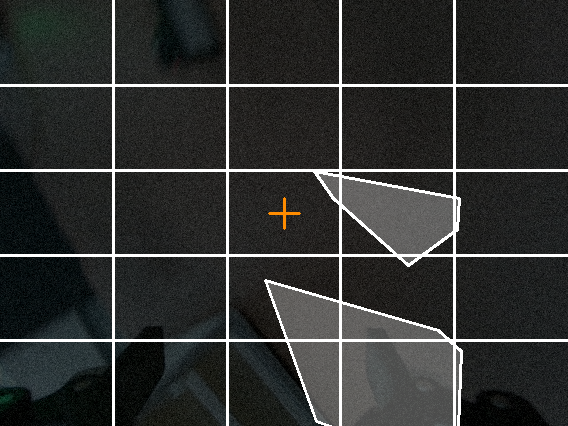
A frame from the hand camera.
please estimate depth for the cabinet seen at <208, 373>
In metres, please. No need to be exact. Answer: Roughly 0.36m.
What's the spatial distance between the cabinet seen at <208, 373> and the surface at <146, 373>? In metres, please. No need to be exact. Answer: Roughly 0.25m in a straight line.
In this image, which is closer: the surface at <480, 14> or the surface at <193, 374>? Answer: It looks like the surface at <480, 14> is nearer.
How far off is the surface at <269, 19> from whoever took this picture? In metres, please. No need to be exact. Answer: I'd say 0.22m.
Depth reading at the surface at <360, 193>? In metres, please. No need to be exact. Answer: It's 0.24m away.
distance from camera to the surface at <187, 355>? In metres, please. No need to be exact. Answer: It's roughly 0.34m from the lens.
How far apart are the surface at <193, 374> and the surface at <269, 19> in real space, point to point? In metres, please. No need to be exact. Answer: Estimated: 0.32m.
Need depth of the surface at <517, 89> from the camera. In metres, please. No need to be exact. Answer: 0.16m or so.
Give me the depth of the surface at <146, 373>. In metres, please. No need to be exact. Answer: Roughly 0.13m from the viewpoint.
